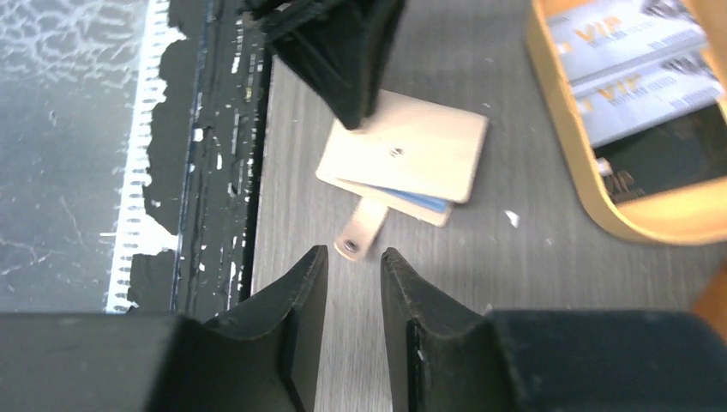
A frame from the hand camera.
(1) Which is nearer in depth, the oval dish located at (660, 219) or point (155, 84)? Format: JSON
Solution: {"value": "oval dish located at (660, 219)"}
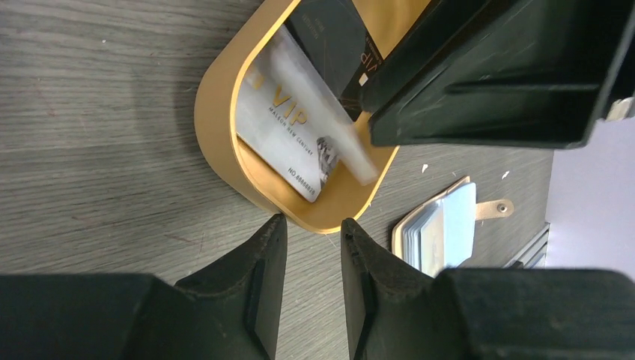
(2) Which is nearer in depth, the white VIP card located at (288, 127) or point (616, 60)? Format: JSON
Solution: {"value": "point (616, 60)"}
